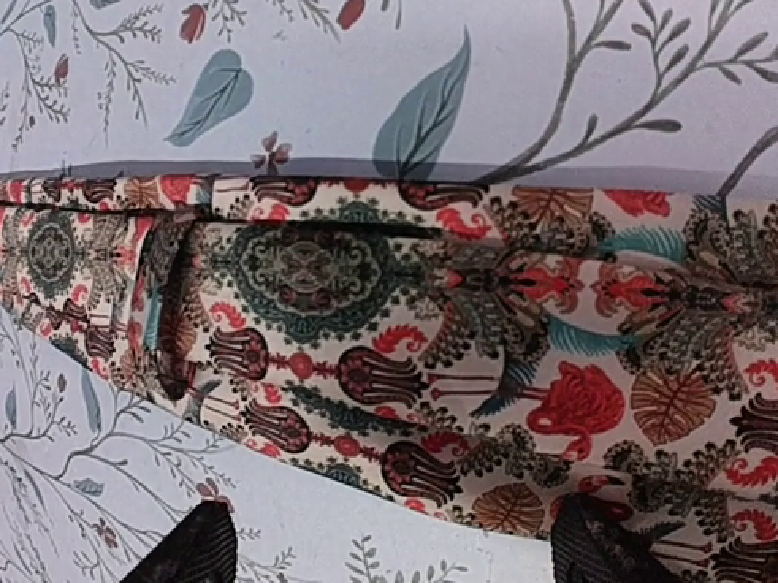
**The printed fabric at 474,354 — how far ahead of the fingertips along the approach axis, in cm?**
1.4 centimetres.

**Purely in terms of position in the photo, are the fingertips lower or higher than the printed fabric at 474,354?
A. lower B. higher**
A

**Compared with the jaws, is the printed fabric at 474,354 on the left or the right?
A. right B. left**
A

